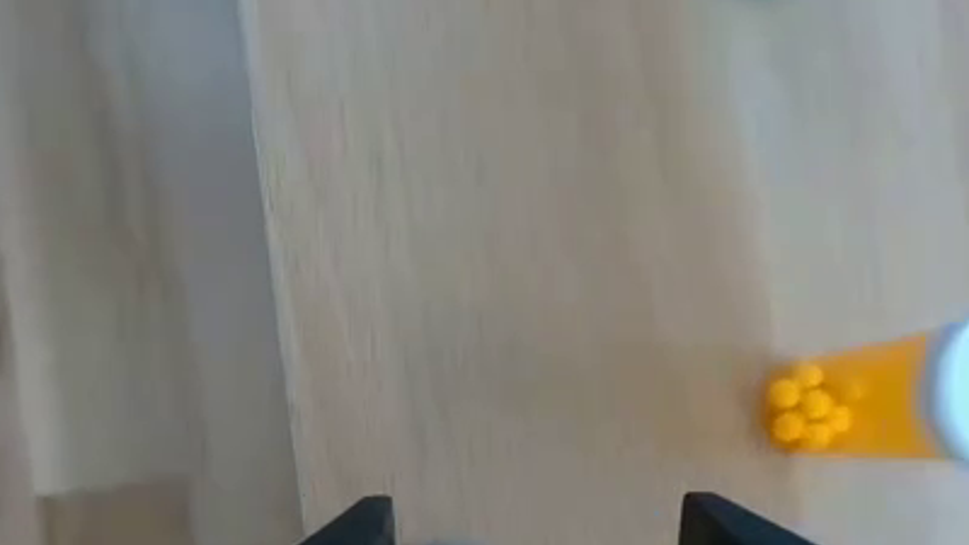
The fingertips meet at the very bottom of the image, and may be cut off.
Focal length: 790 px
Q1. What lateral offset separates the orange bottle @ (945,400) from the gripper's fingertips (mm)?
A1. right by 62 mm

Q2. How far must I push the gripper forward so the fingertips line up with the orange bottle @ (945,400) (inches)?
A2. roughly 0.7 in

